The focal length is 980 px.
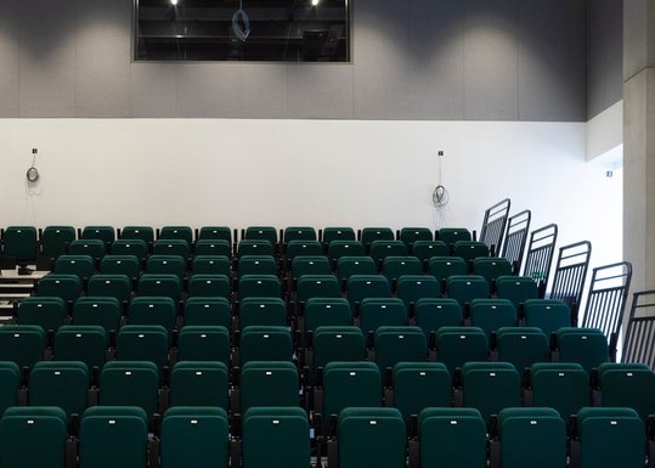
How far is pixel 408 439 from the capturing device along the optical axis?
6.42m

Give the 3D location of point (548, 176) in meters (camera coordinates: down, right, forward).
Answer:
(-0.79, 3.05, 13.99)

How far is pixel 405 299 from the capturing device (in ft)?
32.0

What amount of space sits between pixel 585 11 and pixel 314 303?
306 inches

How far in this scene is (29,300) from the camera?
344 inches

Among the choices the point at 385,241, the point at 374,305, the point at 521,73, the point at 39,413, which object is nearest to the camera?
the point at 39,413

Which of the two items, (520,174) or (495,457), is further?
(520,174)

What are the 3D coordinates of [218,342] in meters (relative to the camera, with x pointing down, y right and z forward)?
(0.86, -0.87, 7.74)

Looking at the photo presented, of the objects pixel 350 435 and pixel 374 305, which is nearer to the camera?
pixel 350 435

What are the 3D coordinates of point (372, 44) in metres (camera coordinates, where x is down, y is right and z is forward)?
(-2.66, 0.62, 13.96)

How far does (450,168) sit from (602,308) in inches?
146

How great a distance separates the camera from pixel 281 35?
13.9 metres

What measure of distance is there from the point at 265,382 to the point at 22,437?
1771mm

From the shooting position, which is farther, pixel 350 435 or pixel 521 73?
pixel 521 73

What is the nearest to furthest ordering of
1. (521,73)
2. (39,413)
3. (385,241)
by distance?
(39,413), (385,241), (521,73)

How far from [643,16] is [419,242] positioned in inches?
147

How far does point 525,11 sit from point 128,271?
7.23 m

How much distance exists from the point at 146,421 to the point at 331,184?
791cm

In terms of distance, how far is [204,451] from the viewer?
5.96 m

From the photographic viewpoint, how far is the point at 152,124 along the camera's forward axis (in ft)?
44.4

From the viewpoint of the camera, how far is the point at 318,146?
1372 centimetres

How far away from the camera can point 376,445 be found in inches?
241

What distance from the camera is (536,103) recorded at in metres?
14.2
